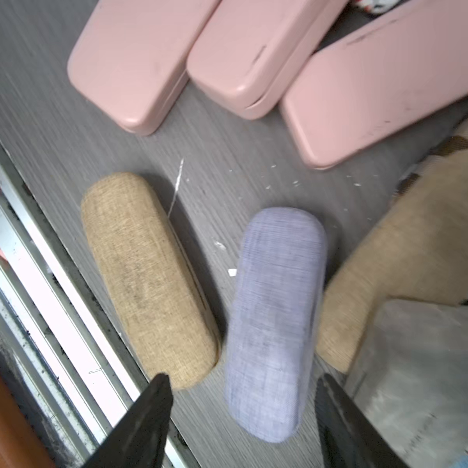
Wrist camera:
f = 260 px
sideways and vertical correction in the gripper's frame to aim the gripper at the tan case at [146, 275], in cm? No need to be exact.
8 centimeters to the left, 2 centimeters down.
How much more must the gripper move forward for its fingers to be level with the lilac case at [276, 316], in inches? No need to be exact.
3 inches.
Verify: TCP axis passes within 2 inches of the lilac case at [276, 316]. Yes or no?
Yes.
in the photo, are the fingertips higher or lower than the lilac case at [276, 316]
Lower.
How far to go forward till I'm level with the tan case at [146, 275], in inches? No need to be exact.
4 inches.
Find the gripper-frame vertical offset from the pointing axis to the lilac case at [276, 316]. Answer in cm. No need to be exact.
4 centimeters down.
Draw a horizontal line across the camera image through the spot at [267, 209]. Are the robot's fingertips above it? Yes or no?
No.
